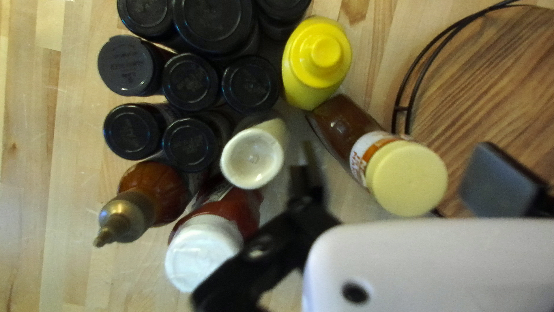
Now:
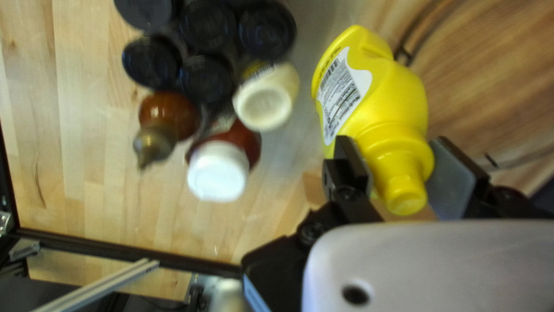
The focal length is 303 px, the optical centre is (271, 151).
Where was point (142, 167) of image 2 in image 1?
[101, 242]
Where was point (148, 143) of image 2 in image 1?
[116, 211]
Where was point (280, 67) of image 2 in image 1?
[269, 120]
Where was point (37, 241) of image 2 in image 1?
out of view
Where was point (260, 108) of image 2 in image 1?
[248, 161]
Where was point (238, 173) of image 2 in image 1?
[227, 247]
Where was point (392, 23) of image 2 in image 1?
[384, 89]
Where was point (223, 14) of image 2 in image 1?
[205, 71]
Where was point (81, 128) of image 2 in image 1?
[67, 233]
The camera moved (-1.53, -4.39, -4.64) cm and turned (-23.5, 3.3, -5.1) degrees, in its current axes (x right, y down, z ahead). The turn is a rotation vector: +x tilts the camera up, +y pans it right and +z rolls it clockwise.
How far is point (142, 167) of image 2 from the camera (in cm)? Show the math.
Same point in image 1: (101, 242)
Lens distortion: small
Without the rotation = (101, 242) rotated by (23.5, -3.3, 5.1) degrees = (80, 100)
Disparity in y = 100 - 167 = -67 px
Pixels from centre = 100 - 151 = -51 px
Depth = (focal length * move down - pixels from centre * move ahead) / disparity = (303 * (-4.39) - (-51) * (-4.64)) / (-67) = (-1330.17 - 236.64) / (-67) = -1566.81 / (-67) = 23.4 cm
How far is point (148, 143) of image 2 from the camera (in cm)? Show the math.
Same point in image 1: (116, 211)
Lens distortion: small
Without the rotation = (116, 211) rotated by (23.5, -3.3, 5.1) degrees = (92, 69)
Disparity in y = 69 - 143 = -74 px
Pixels from centre = 69 - 151 = -82 px
Depth = (focal length * move down - pixels from centre * move ahead) / disparity = (303 * (-4.39) - (-82) * (-4.64)) / (-74) = (-1330.17 - 380.48) / (-74) = -1710.65 / (-74) = 23.1 cm
